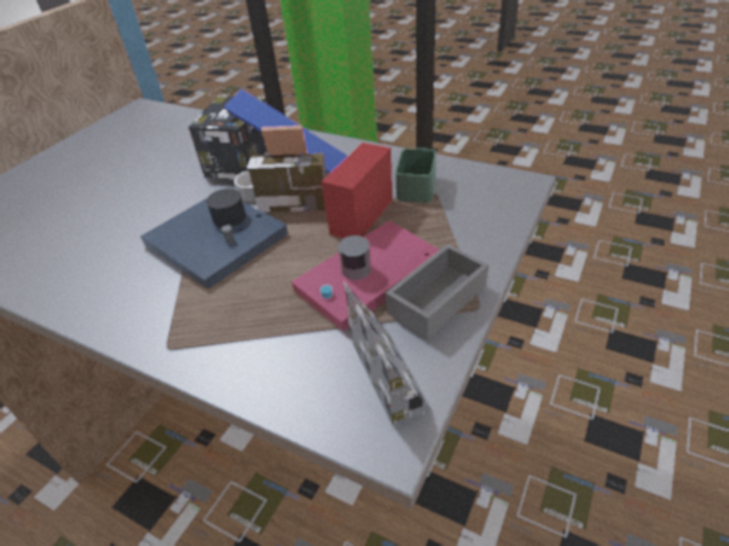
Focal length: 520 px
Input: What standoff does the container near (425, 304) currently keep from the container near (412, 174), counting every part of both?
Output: 15.1 centimeters
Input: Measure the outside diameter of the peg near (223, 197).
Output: 5.2 centimeters
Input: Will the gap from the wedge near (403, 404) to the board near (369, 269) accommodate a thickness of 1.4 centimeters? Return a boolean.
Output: true
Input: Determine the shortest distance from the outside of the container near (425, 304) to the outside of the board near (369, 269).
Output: 1.0 centimeters
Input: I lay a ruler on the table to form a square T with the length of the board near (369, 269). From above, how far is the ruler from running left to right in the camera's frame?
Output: 51°
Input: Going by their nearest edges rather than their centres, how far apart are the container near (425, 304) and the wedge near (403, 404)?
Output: 2.0 centimeters
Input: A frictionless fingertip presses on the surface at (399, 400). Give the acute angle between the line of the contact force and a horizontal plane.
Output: 0°
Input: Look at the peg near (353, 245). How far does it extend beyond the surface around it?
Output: 4.1 centimeters
